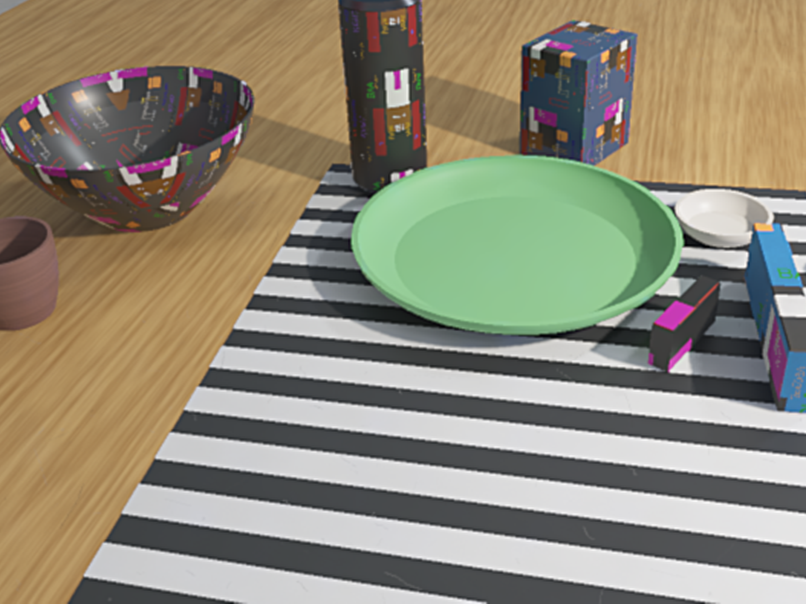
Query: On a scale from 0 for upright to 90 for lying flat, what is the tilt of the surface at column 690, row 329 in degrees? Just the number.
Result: 0
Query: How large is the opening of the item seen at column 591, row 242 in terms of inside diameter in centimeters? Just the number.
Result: 18
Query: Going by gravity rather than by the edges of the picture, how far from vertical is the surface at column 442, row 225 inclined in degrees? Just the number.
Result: 90
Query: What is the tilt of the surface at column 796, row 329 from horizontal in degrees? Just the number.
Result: 0
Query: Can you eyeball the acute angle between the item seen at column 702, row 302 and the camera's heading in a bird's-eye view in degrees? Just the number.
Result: 42
